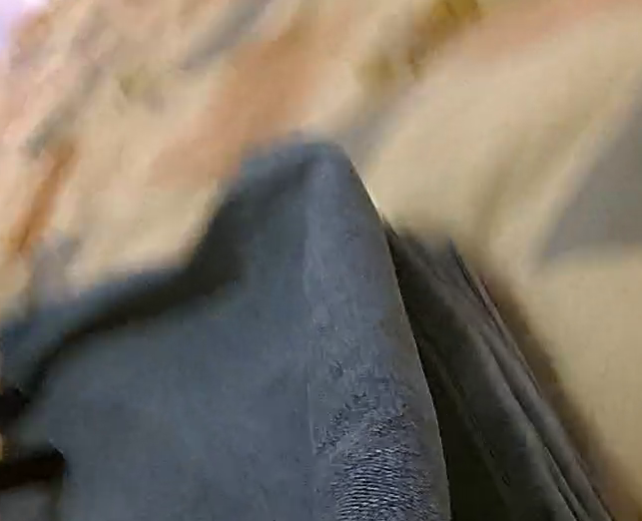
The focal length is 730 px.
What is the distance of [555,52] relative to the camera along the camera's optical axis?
0.29 metres

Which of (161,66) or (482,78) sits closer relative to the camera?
(482,78)

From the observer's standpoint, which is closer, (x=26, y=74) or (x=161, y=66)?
(x=161, y=66)

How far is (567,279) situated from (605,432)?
0.176 ft

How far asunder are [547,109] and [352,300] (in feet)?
0.49

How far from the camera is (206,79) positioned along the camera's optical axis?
0.49m

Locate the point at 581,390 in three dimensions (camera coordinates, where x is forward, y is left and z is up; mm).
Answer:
(208, -76, -37)

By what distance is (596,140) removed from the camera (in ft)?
0.82

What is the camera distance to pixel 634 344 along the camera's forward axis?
0.670 ft

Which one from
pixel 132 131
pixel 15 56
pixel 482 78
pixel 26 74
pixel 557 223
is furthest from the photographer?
pixel 15 56

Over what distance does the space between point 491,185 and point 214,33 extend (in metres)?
0.33

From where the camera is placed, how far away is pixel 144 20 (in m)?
0.65

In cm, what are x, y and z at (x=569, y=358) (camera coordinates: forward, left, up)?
(21.5, -7.4, -2.8)

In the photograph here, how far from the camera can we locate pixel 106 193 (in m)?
0.49

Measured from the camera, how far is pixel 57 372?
0.28m

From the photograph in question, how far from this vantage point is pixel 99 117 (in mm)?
584

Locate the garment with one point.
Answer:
(379, 432)

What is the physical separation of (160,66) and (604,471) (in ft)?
1.54
